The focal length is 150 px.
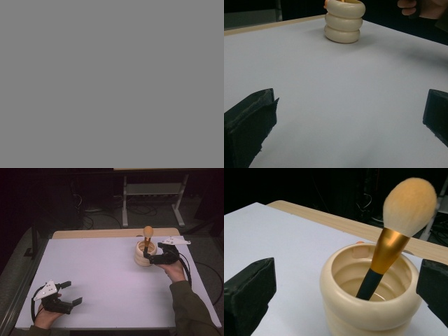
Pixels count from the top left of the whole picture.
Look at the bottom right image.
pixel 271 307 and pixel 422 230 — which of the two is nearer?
pixel 271 307

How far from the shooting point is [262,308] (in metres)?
0.07

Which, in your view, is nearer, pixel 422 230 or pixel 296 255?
pixel 296 255

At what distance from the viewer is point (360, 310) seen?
0.13 meters

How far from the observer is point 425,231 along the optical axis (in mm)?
1464

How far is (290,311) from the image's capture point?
0.22 meters

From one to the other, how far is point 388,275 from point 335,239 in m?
0.18

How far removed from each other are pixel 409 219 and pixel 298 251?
9.78 inches

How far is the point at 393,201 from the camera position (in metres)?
0.14

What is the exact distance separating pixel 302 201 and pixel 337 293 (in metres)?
1.31

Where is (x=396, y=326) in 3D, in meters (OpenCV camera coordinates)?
(0.052, 0.064, 0.133)

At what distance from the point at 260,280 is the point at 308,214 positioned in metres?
0.47

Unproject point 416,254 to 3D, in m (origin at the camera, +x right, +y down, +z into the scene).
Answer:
(0.174, 0.005, 0.335)

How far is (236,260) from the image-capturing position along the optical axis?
12.53 inches

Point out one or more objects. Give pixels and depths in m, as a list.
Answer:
- brush (388, 243): 0.151 m
- cup (370, 307): 0.125 m

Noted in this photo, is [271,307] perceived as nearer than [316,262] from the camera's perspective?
Yes

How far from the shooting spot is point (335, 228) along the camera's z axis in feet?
1.42

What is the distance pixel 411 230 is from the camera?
142mm
